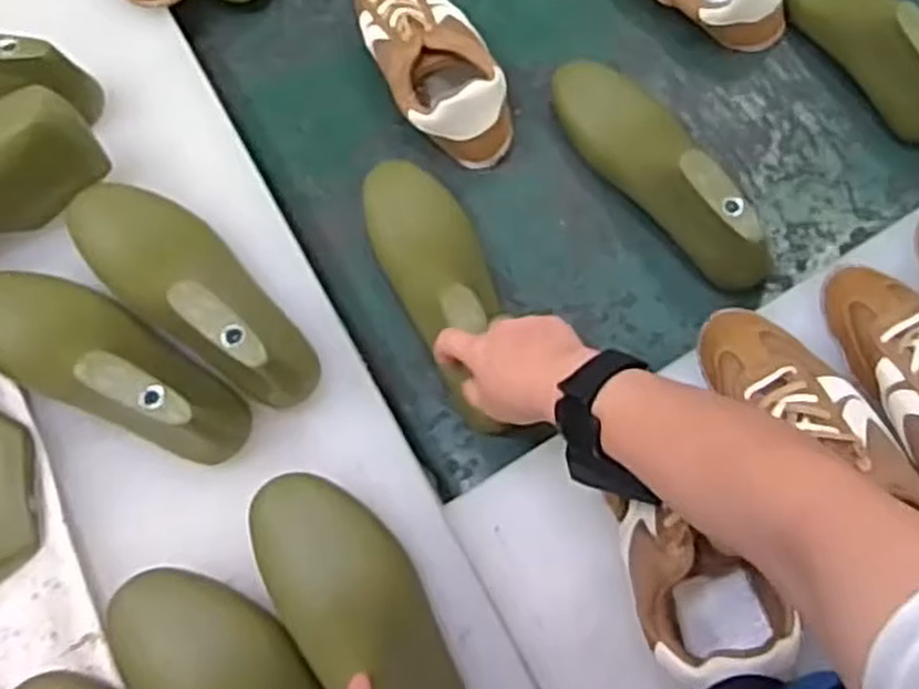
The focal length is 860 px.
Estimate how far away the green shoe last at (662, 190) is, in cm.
72.9
